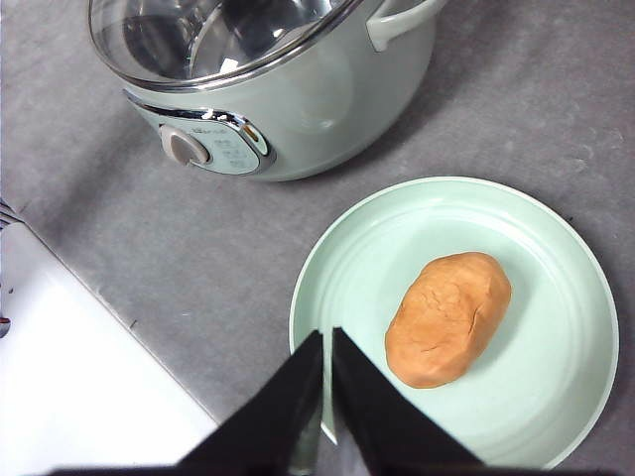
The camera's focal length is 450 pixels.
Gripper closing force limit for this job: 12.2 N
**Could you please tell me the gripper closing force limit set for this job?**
12.2 N

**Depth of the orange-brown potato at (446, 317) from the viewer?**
0.248 m.

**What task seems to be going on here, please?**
Handling food near a cooking pot

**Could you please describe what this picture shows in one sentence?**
An orange-brown, potato-like item sits on a pale green plate on a grey surface, near a pale electric pot with a clear lid or bowl and a control dial.

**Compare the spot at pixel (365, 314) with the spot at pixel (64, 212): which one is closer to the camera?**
The spot at pixel (365, 314).

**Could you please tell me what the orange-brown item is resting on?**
A pale green plate

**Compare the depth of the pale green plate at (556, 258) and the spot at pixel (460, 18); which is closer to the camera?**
The pale green plate at (556, 258).

